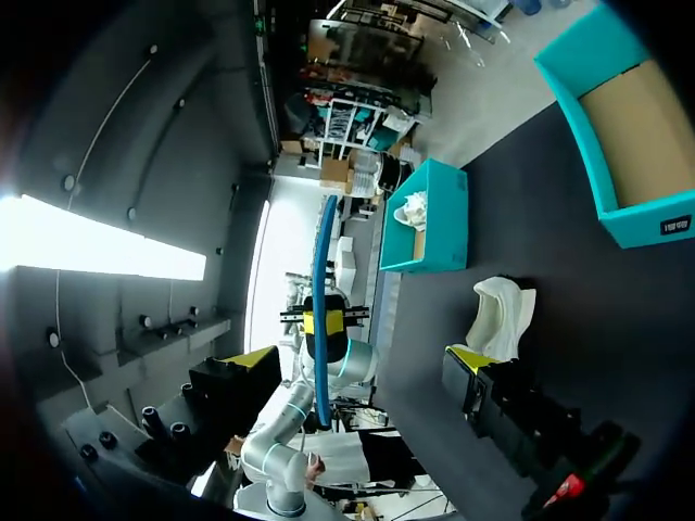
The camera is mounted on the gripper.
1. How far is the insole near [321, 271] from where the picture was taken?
Close to 0.222 m.
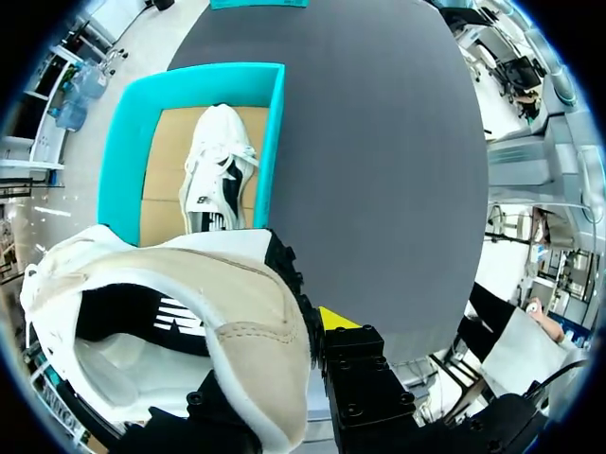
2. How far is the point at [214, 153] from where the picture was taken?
Close to 0.262 m.
